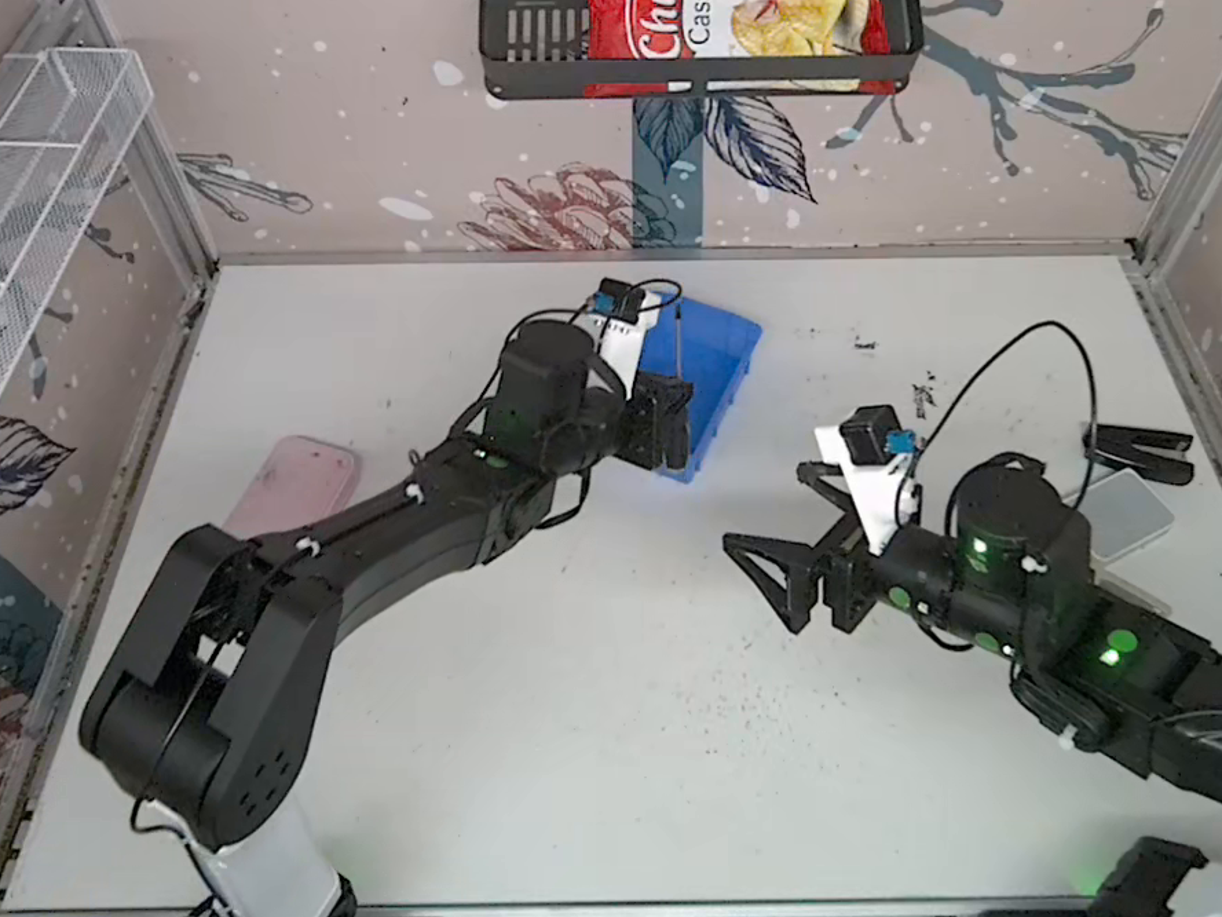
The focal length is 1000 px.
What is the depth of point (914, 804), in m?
0.836
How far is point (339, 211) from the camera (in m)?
1.226
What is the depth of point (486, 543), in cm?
64.8
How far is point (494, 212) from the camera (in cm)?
122.9
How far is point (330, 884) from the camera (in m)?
0.643
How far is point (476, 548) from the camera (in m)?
0.644
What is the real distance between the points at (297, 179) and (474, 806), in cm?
73.7
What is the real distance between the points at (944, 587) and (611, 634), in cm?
37.9
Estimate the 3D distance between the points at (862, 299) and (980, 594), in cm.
65.2
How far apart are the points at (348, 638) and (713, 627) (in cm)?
45.4
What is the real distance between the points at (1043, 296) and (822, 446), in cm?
68.0
